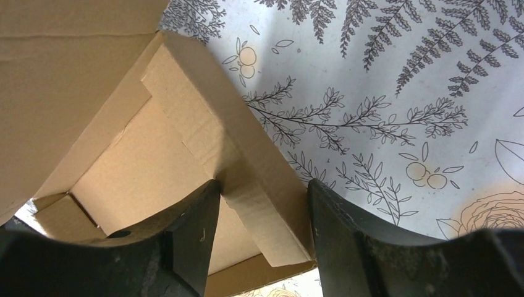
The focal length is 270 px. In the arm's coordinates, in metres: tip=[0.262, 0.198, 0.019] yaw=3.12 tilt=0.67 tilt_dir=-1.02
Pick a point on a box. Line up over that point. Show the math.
Box: pixel (130, 124)
Spot straight below the gripper: (263, 184)
Gap right in the picture ≈ -0.112 m
Gap up in the picture ≈ 0.023 m
Picture right, in the arm's axes = (cos(yaw), sin(yaw)) = (cos(3.12), sin(3.12)) = (-1.000, 0.022)
Picture up, in the arm's axes = (-sin(yaw), cos(yaw)) = (-0.022, -1.000)
Move = gap right * picture right + gap up * picture up = -0.112 * (-1.000, 0.022) + 0.023 * (-0.022, -1.000) = (0.111, -0.025) m
New position = tip + move = (0.262, 0.198) + (0.111, -0.025) = (0.373, 0.173) m
Distance to move = sqrt(0.111^2 + (-0.025)^2) = 0.114 m
Already lined up (within 0.02 m)? 0.114 >= 0.02, so no
